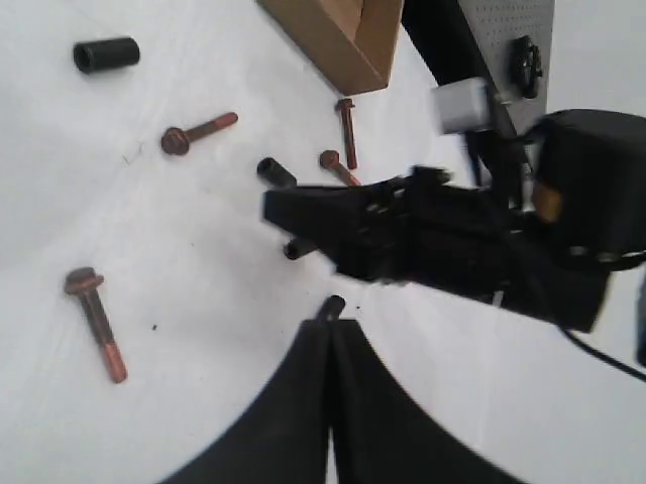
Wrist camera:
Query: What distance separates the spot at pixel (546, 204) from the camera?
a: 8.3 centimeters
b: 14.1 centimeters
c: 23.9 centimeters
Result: c
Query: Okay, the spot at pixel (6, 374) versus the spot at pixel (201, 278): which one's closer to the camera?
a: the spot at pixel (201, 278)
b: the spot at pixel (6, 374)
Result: b
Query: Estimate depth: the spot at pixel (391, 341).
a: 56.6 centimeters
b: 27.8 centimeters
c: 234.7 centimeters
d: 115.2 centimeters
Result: a
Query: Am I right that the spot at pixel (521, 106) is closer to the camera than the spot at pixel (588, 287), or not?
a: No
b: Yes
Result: a
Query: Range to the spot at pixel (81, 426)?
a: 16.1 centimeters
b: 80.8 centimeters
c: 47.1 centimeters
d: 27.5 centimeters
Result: d
